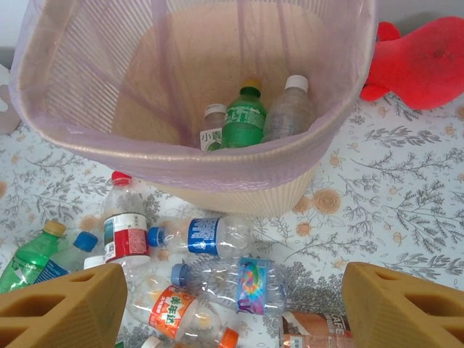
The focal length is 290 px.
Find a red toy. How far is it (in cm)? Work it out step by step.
Location: (428, 61)
Endpoints: (412, 32), (412, 109)
Size in pixels = 109 - 32 = 77 px
True size ≈ 11.0 cm
Distance from the camera = focal length × true size / size in pixels = 290 × 11.0 / 77 = 41.4 cm
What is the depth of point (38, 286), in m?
0.075
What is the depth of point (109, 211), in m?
0.441
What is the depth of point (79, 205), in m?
0.510
